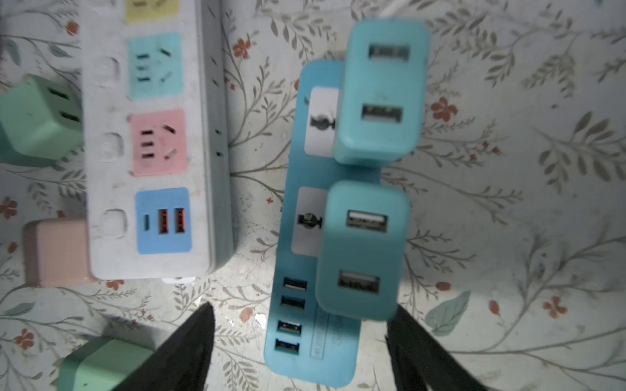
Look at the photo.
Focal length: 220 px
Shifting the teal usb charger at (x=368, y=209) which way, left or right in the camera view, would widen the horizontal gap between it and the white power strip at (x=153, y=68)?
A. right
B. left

A

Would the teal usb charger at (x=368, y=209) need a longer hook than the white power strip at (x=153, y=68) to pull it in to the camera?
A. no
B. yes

A

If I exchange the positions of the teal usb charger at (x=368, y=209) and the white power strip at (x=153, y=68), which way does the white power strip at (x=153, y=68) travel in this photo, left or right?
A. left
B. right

B

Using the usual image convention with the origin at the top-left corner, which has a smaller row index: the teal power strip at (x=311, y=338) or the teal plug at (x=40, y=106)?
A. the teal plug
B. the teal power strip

A

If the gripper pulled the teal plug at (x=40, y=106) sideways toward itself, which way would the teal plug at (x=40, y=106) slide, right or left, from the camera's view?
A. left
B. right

B

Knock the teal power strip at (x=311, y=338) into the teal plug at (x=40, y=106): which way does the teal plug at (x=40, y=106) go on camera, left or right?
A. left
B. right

A

